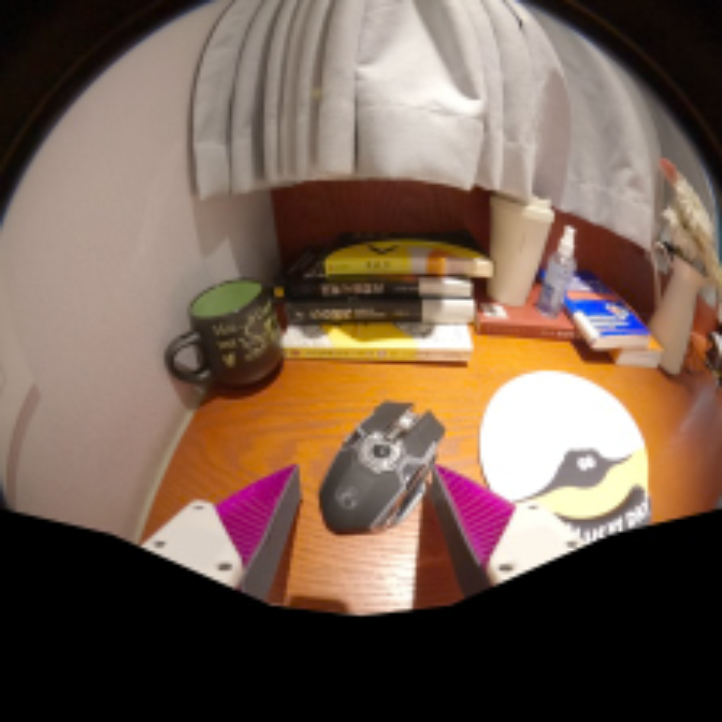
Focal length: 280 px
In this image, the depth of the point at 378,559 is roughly 6 inches.
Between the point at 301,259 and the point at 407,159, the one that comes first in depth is the point at 407,159.
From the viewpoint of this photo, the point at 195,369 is 11 inches away.
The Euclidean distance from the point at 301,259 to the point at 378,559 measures 15 inches.
